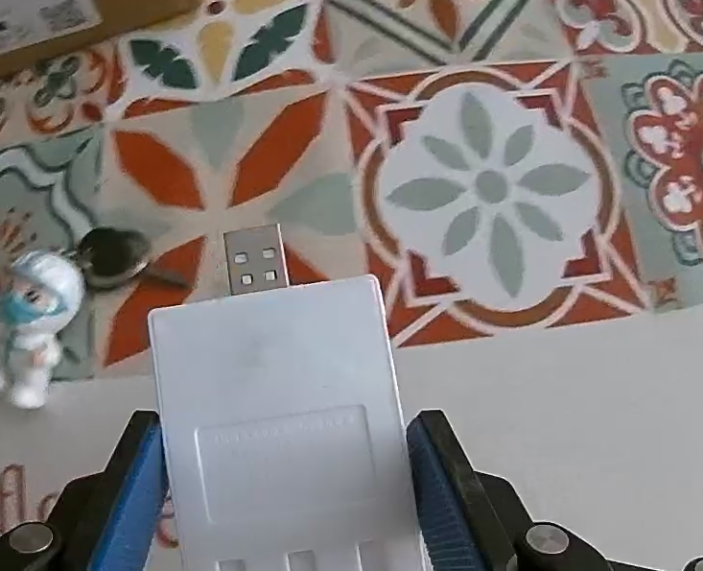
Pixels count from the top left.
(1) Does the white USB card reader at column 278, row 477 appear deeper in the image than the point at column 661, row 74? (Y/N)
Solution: N
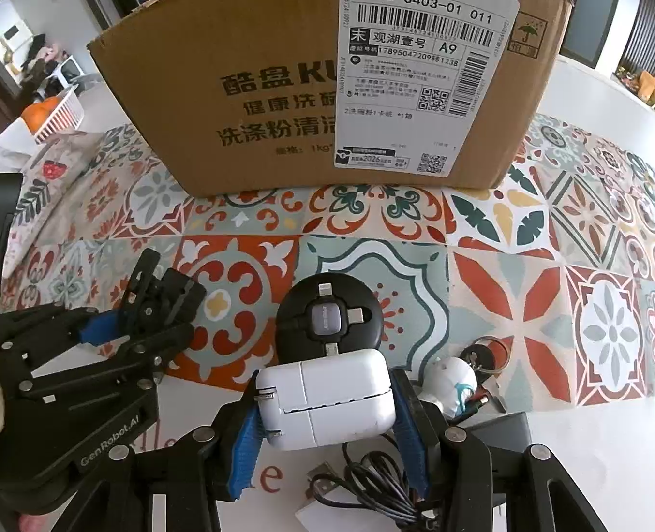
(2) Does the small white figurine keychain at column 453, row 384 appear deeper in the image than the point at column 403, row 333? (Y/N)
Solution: N
